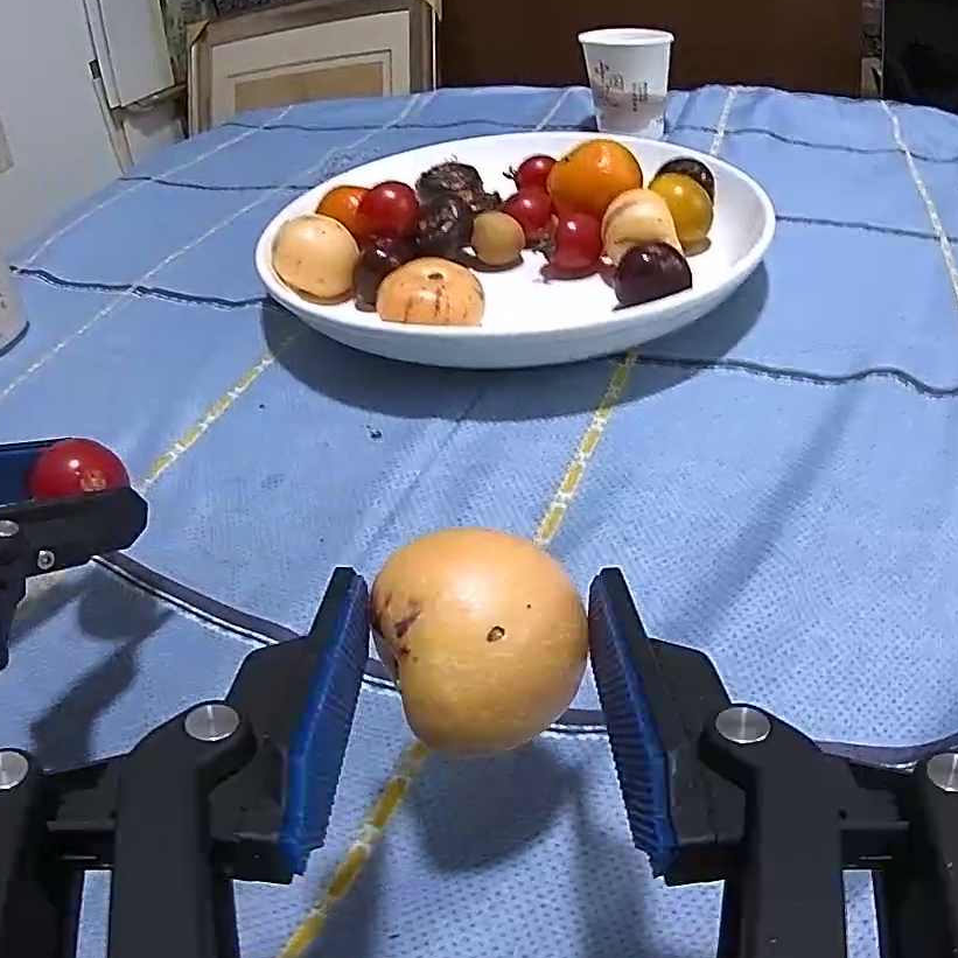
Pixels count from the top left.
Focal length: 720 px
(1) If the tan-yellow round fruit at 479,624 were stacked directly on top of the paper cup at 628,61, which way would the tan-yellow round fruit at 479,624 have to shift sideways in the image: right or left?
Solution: right
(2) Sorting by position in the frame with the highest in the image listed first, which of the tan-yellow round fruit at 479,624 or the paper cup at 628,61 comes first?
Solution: the paper cup
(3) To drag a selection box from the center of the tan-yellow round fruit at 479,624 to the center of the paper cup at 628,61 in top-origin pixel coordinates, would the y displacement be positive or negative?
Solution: negative
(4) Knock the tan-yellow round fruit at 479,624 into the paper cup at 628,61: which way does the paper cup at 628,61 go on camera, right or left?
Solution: right
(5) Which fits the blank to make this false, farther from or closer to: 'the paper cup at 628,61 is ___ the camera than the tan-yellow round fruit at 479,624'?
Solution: closer to
